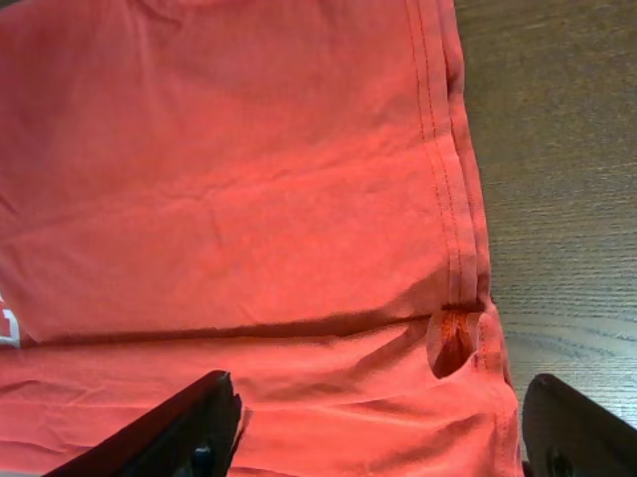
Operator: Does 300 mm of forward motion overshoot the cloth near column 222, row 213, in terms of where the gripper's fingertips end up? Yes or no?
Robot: Yes
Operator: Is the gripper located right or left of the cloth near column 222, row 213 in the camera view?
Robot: Right
